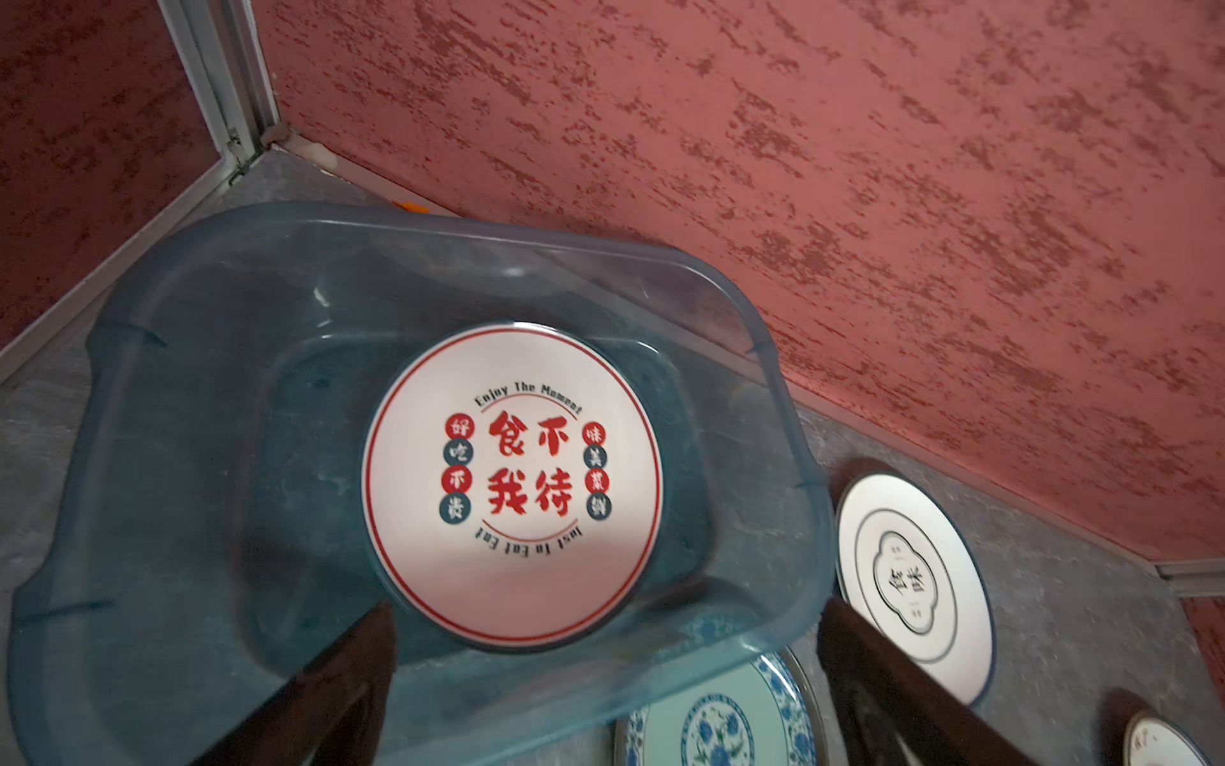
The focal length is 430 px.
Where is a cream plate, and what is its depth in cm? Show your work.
Position in the image: (512, 488)
Edges: (363, 485), (662, 485)
Apparent size = 662 - 363 = 299 px
Actual size: about 18.7 cm
Distance = focal length * actual size / apparent size = 430 * 18.7 / 299 = 26.9 cm
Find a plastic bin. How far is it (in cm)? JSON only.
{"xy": [210, 567], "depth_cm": 21.6}
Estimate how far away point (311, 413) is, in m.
0.26
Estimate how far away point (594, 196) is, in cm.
34.5
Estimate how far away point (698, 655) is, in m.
0.21
